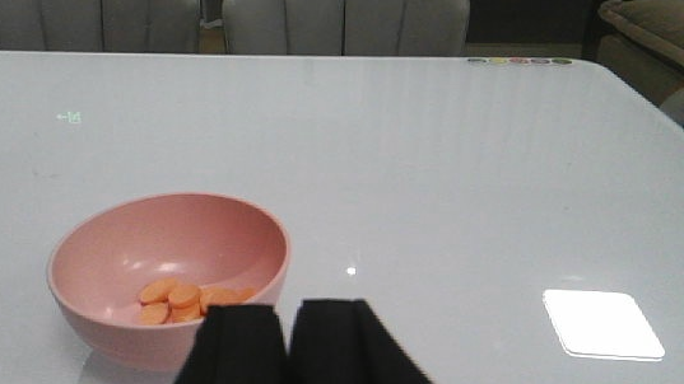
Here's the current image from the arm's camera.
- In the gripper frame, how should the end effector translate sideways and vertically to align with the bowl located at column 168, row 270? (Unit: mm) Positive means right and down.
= [-75, 133]
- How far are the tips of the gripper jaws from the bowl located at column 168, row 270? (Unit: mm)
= 312
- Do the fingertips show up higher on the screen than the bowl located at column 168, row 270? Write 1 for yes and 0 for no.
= 0
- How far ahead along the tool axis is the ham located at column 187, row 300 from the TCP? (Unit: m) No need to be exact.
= 0.22
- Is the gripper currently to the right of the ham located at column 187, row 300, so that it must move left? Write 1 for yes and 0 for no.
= 1
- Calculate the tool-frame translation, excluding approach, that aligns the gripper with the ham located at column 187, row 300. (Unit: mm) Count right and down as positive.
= [-55, 128]
